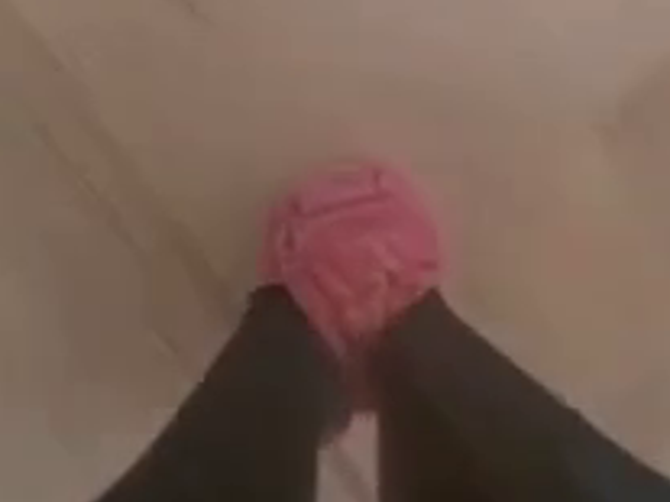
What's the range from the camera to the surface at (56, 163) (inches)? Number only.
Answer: 4.6
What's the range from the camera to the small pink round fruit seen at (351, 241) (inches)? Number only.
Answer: 4.6
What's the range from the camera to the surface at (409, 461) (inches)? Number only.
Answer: 3.4
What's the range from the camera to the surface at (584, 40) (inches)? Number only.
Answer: 5.0
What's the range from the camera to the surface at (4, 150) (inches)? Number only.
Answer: 4.6
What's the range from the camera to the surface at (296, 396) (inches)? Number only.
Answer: 3.2
